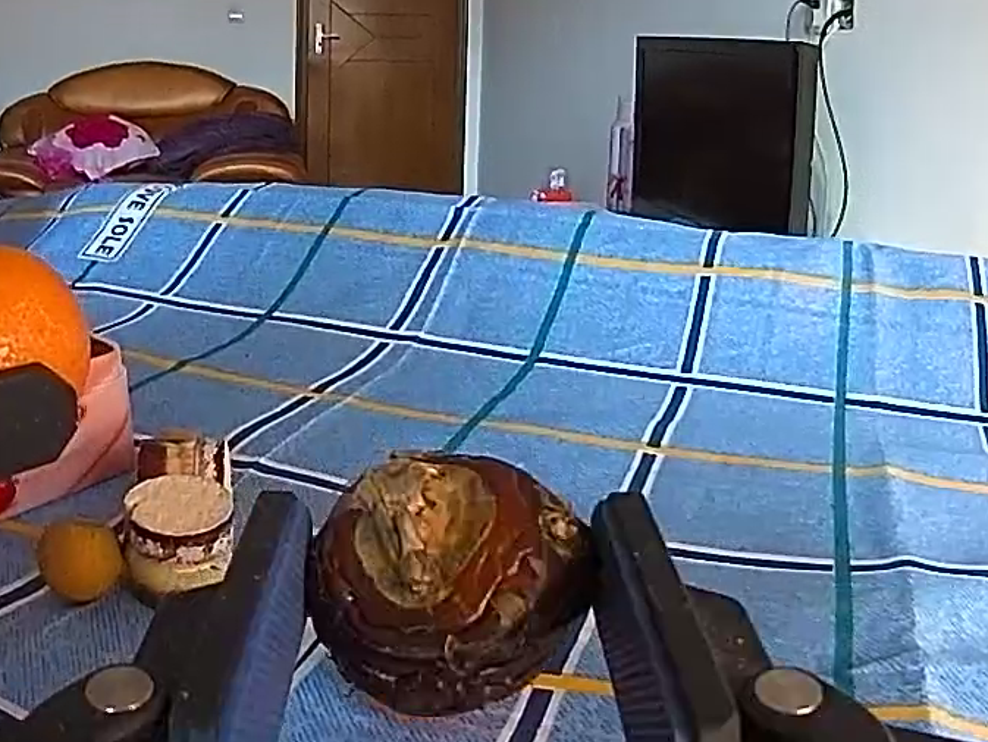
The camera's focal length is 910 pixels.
> If I poke the dark television @ [723, 116] on its left side, will it slide toward the centre of the photo?
no
> When the dark television @ [723, 116] is dragged toward the photo's centre, which side of it trails, left or right?
right
> If the lens is focused on the dark television @ [723, 116], should I tell the photographer to turn the focus farther or nearer to sharpen the wrinkled dark brown fruit @ [452, 573]?
nearer
> Using a heat-style depth colormap where near is light and far is dark, would the wrinkled dark brown fruit @ [452, 573] or the dark television @ [723, 116] be the darker patch? Answer the dark television @ [723, 116] or the wrinkled dark brown fruit @ [452, 573].
the dark television
